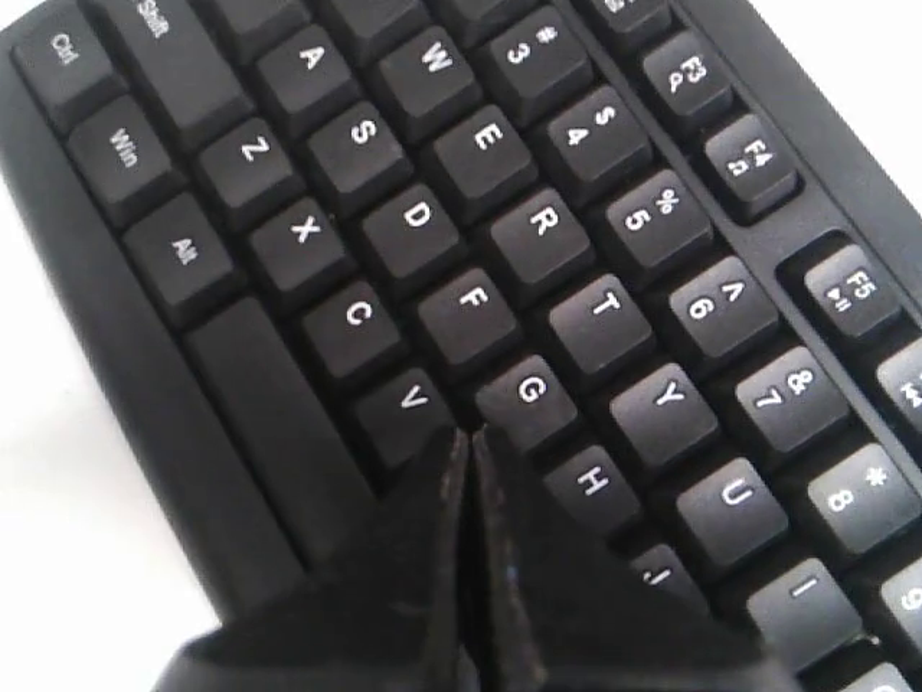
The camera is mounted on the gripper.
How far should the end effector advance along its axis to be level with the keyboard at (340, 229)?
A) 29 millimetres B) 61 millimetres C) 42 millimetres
A) 29 millimetres
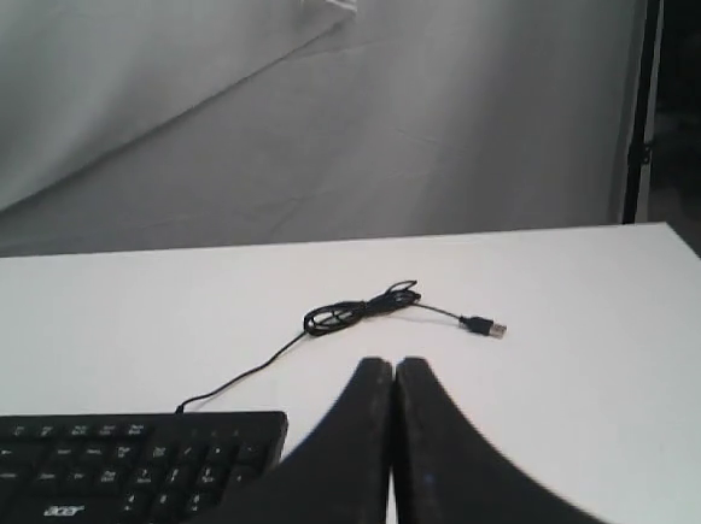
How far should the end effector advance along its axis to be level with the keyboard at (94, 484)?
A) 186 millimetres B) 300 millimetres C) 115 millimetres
A) 186 millimetres
